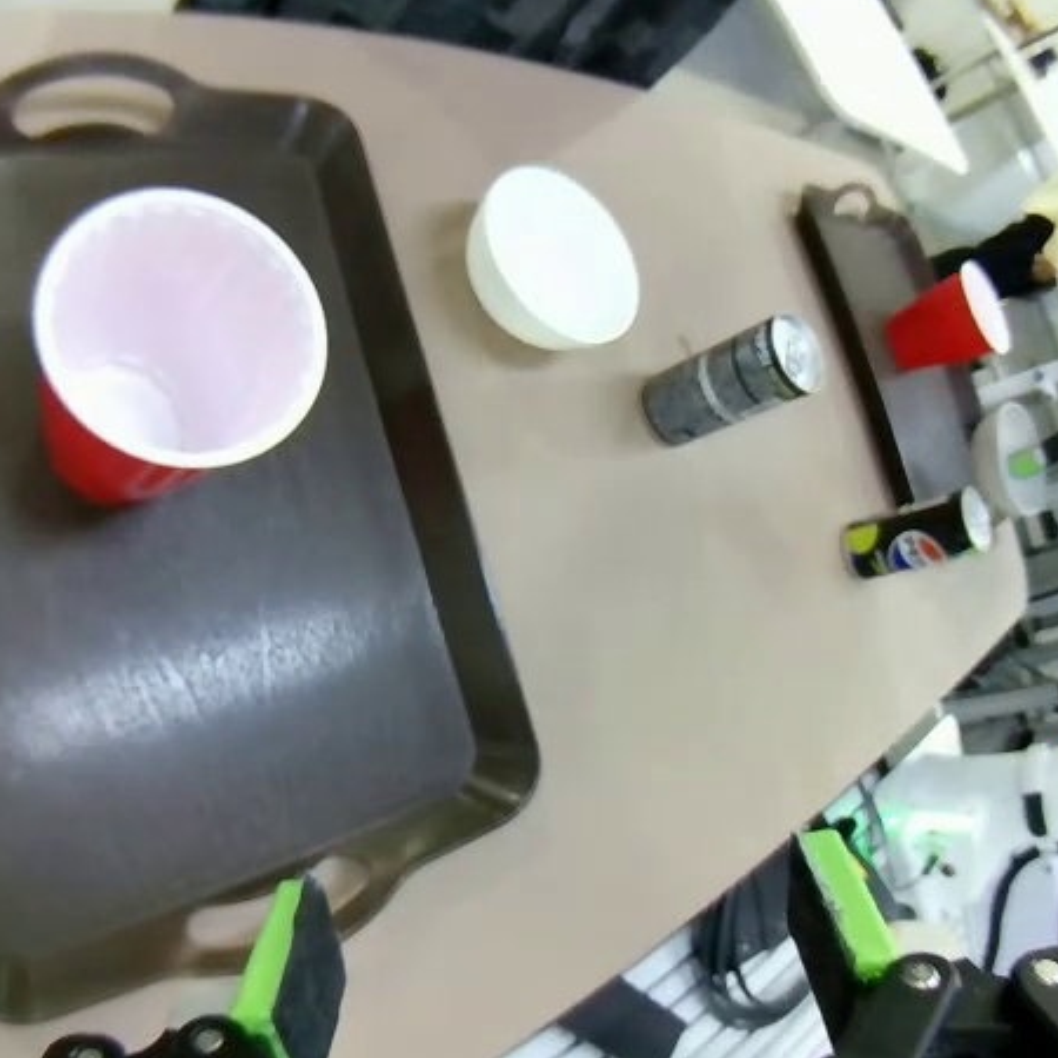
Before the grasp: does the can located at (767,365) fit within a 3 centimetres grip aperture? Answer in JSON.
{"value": false}

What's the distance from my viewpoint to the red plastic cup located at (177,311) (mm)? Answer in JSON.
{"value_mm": 305}

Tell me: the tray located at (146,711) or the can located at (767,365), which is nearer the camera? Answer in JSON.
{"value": "tray"}

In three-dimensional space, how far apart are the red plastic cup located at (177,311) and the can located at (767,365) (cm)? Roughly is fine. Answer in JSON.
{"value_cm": 34}

